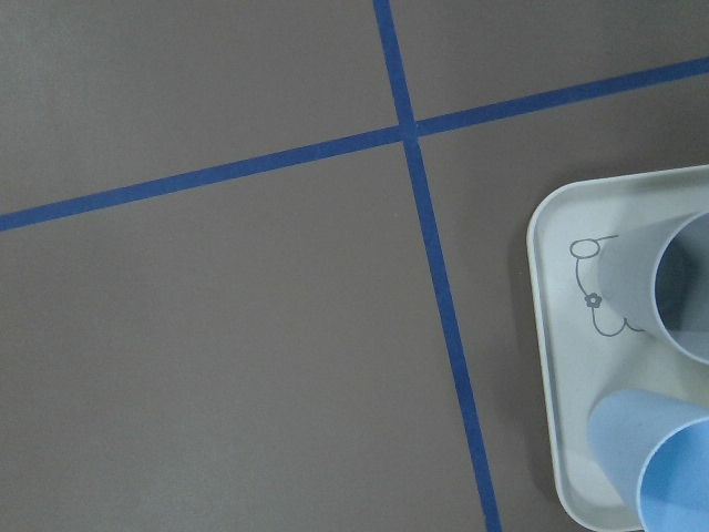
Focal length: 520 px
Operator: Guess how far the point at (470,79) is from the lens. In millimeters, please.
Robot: 319
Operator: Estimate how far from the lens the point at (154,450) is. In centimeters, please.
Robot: 34.0
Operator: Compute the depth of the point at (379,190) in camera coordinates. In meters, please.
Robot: 0.325
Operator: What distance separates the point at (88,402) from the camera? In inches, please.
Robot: 13.4
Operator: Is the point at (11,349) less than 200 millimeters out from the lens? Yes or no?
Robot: no
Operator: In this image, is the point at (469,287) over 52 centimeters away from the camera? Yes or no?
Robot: no
